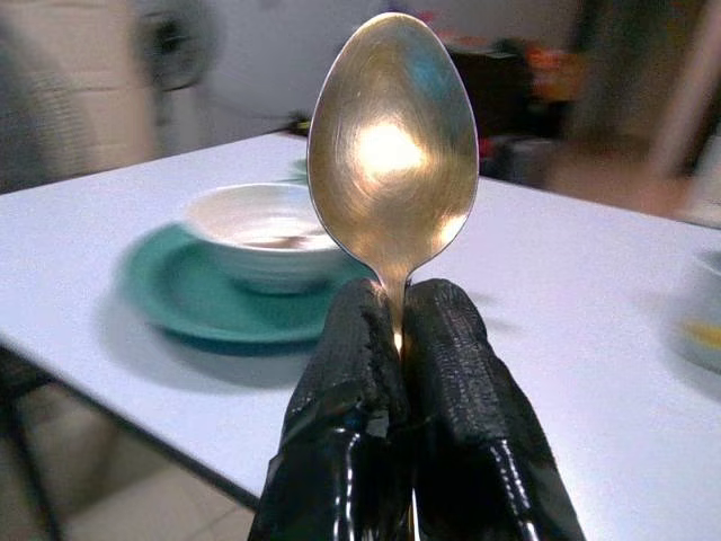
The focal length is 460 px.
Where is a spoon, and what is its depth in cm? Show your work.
Pixel: (391, 138)
Edge pixels: (309, 182), (477, 182)
Span in the image = 477 - 309 = 168 px
True span ≈ 4.2 cm
Distance = focal length × true span / span in the image = 460 × 4.2 / 168 = 11.5 cm
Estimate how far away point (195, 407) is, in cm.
29.0
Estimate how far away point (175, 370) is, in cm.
31.7
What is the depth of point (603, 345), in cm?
40.2
